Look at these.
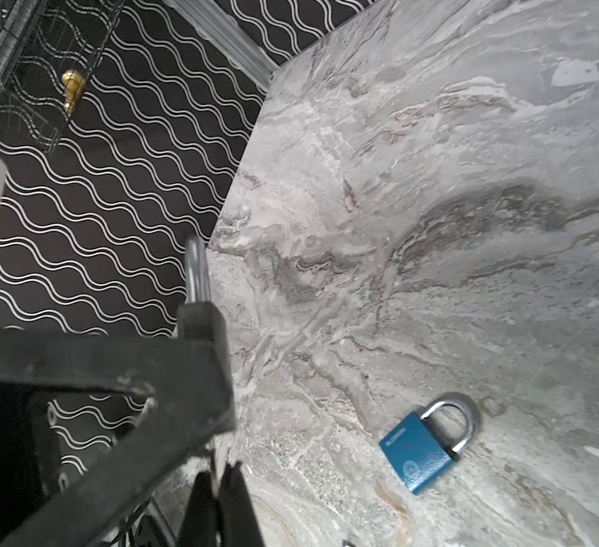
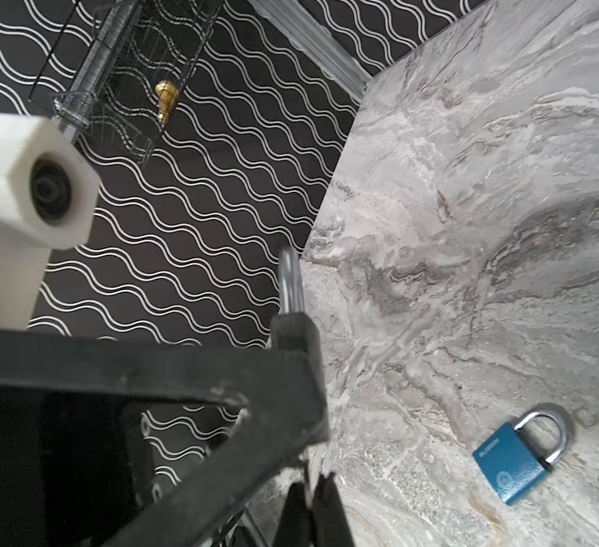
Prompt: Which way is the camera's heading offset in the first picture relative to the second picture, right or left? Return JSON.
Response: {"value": "right"}

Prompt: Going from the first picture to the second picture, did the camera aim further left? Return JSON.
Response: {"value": "yes"}

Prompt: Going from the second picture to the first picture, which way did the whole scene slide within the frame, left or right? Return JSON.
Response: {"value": "left"}

